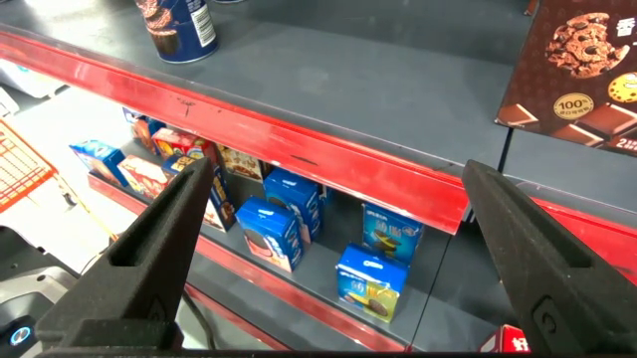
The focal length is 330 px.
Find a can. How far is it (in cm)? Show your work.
Location: (180, 28)
Endpoints: (151, 34), (210, 16)
Span in the image = sqrt((210 - 151)^2 + (34 - 16)^2) = 62 px
True span: about 6.2 cm
Depth = focal length * true span / span in the image = 330 * 6.2 / 62 = 33.0 cm
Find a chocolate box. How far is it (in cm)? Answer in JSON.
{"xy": [569, 102], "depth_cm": 20.5}
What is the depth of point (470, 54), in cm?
31.9
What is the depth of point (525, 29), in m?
0.346
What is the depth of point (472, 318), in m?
0.558
